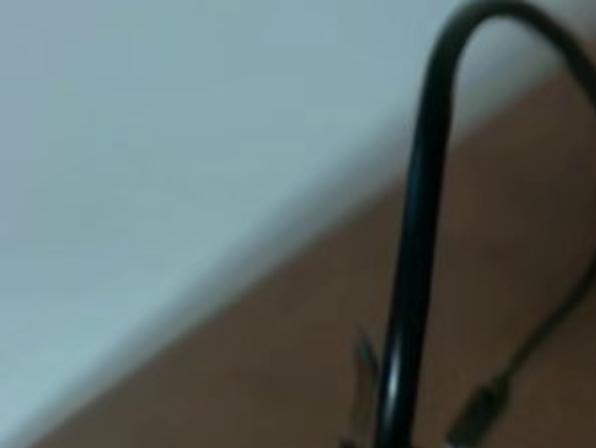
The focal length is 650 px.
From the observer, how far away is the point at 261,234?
50.3 cm

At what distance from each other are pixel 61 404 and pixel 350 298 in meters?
0.307

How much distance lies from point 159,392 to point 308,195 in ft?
0.847

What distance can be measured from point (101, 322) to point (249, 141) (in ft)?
0.689

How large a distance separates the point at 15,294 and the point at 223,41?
25.9 cm

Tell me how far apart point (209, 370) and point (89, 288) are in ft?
0.433

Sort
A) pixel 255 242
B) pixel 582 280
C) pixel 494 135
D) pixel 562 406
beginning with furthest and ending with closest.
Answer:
pixel 255 242 > pixel 494 135 > pixel 582 280 > pixel 562 406

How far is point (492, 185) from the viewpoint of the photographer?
1.554ft

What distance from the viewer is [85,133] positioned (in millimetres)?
427

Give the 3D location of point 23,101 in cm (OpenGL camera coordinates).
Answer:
(-16.1, 7.1, -40.9)

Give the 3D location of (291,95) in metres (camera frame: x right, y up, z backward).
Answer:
(-0.002, 0.082, -0.429)

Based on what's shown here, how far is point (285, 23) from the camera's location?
396 millimetres

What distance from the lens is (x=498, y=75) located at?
439mm

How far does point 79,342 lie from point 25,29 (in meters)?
0.274

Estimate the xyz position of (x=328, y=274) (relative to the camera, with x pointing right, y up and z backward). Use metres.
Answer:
(0.026, -0.042, -0.540)

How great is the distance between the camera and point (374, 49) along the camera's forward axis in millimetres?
415

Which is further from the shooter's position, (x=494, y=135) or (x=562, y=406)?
(x=494, y=135)

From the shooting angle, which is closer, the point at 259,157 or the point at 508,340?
the point at 508,340

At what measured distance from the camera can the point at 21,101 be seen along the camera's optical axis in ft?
1.340

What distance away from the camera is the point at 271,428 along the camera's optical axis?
0.497 meters

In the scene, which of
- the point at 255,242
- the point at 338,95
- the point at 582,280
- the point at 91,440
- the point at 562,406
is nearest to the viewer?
the point at 562,406

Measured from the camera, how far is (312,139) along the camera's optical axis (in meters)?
0.454

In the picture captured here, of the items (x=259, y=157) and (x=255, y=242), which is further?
(x=255, y=242)
